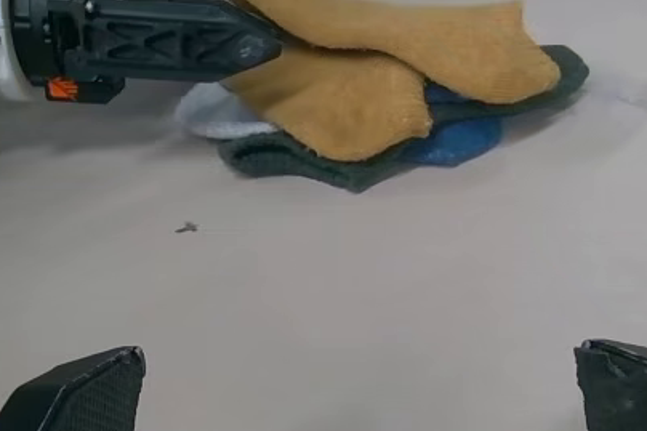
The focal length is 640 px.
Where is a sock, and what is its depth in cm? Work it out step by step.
Position in the image: (210, 112)
Endpoints: (209, 139), (240, 100)
Size in pixels = √((240 - 209)² + (139 - 100)²) = 50 px
Real size ≈ 2.4 cm
Depth = focal length × real size / size in pixels = 640 × 2.4 / 50 = 30.7 cm
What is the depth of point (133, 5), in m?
0.249
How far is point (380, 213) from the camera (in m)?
0.245
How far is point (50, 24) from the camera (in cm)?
25.0
